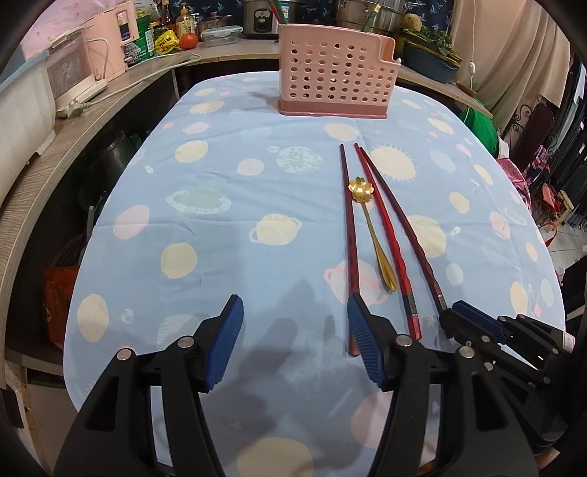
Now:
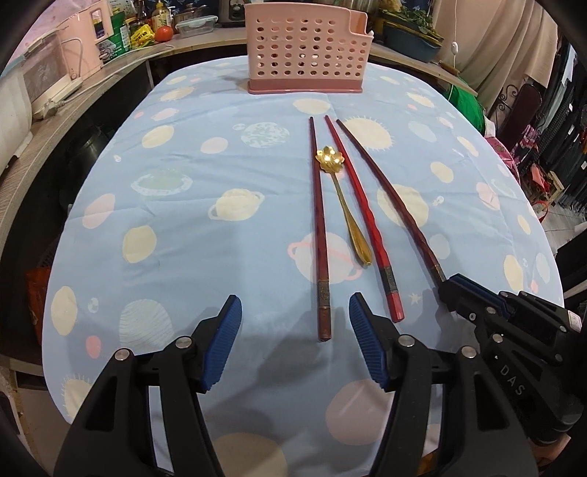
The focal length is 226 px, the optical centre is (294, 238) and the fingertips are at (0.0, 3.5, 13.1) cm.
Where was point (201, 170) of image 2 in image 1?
[239, 191]
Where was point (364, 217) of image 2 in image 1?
[391, 246]
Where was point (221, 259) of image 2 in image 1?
[262, 282]
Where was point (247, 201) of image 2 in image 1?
[286, 227]
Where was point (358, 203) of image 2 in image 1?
[385, 233]
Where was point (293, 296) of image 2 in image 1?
[327, 316]
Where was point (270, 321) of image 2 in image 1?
[307, 338]
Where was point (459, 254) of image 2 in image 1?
[471, 282]
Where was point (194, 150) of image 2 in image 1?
[230, 170]
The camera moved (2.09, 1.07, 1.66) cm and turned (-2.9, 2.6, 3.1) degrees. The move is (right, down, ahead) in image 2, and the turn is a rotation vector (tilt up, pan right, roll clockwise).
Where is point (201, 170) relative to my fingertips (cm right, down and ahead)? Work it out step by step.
Same point in image 1: (239, 191)
Lens distortion: too large to triangulate
Depth ≈ 19.5 cm
Right of the camera ≈ -8.8 cm
Down from the camera ≈ -6.4 cm
From the fingertips = (right, down, depth) - fingertips = (-8.8, -6.4, 19.5) - (0.0, 3.5, 13.1) = (-8.8, -9.9, 6.4) cm
Would closing now pinch that exact spot? no
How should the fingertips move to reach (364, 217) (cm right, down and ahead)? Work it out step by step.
Same point in image 1: (391, 246)
Lens distortion: too large to triangulate
Depth ≈ 17.6 cm
Right of the camera ≈ 5.7 cm
Down from the camera ≈ -1.7 cm
From the fingertips = (right, down, depth) - fingertips = (5.7, -1.7, 17.6) - (0.0, 3.5, 13.1) = (5.7, -5.2, 4.5) cm
Would closing now pinch that exact spot? no
